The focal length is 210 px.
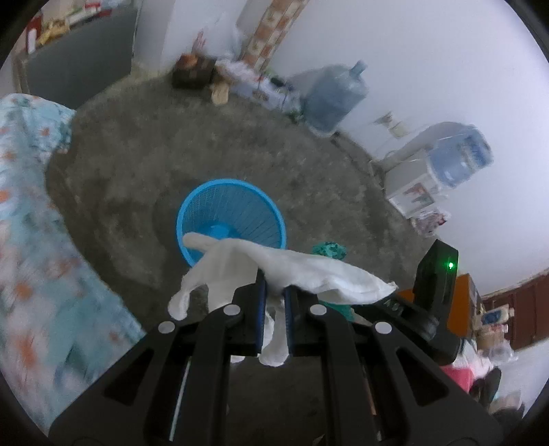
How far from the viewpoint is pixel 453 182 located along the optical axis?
0.888m

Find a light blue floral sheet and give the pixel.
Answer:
(31, 212)

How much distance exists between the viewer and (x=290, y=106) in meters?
1.078

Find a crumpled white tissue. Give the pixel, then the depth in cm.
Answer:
[302, 271], 10.1 cm

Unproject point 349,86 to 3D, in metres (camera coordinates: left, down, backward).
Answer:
(-0.403, -0.709, -0.931)

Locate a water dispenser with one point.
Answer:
(425, 171)

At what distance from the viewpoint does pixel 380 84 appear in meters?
0.967

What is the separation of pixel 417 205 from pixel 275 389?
130.1 centimetres

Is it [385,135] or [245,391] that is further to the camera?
[385,135]

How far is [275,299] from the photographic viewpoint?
109 millimetres

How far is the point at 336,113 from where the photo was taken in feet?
3.544

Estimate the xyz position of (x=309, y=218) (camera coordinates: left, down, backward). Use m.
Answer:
(-0.148, -0.002, -0.894)

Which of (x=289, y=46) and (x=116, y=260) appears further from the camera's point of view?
(x=289, y=46)

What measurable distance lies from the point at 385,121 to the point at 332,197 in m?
0.688

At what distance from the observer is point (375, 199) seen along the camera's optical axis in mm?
1196

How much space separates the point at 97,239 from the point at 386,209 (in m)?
1.461

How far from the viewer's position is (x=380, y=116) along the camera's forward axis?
112.1 centimetres

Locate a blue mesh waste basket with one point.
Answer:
(236, 199)

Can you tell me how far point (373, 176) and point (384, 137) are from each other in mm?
287

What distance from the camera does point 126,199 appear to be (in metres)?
0.584

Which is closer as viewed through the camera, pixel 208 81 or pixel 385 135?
pixel 208 81
